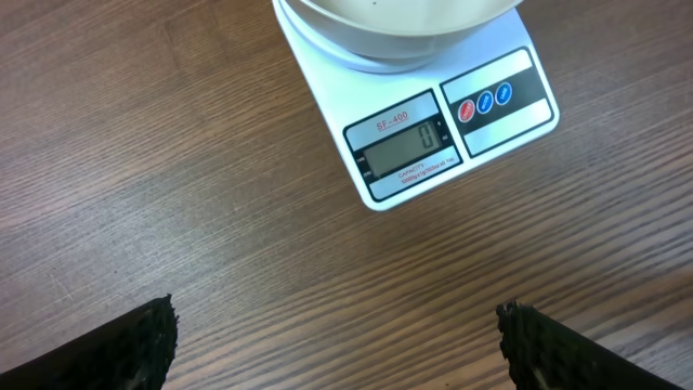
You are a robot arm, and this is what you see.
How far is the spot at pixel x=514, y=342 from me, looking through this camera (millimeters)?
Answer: Around 97 mm.
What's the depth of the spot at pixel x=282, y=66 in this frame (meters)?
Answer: Around 0.258 m.
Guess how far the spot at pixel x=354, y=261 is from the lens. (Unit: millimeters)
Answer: Around 254 mm.
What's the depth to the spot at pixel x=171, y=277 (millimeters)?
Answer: Around 250 mm.
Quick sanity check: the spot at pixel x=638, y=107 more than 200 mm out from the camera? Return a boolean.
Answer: True
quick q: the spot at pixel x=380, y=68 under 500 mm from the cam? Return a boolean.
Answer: True
